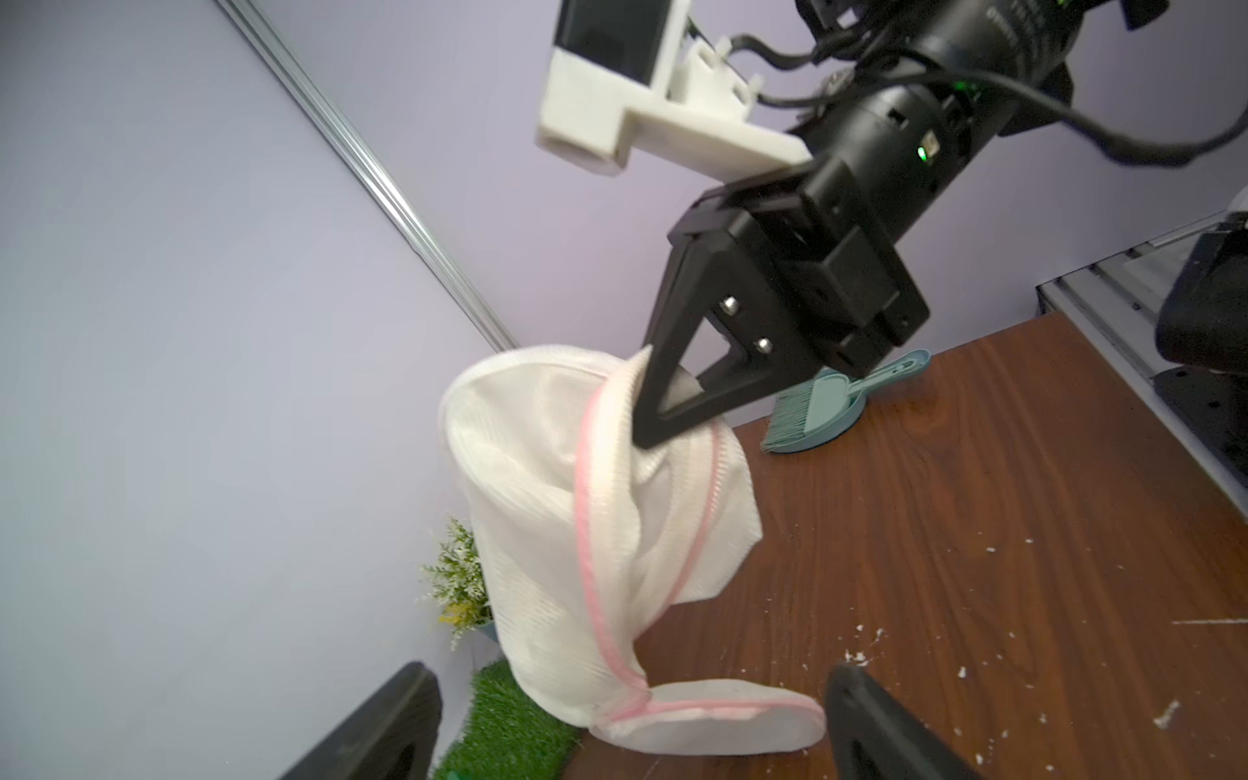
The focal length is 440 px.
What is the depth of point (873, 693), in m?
0.08
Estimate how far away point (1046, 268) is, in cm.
49.0
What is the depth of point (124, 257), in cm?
42.7
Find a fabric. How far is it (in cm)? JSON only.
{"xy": [613, 529], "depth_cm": 16.0}
